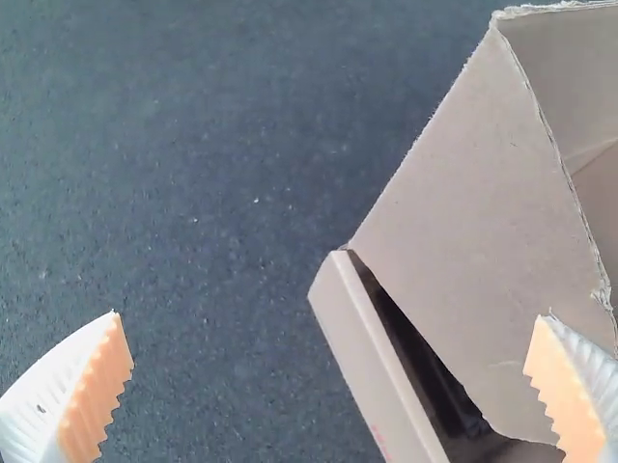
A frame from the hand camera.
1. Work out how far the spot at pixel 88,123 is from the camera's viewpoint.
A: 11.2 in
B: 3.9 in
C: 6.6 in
A
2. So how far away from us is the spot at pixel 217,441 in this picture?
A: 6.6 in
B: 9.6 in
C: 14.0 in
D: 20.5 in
B
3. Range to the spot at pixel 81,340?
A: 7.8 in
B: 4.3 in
B
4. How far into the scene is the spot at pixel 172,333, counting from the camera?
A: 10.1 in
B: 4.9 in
A
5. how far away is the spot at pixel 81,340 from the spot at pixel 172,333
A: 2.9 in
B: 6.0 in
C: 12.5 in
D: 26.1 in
B
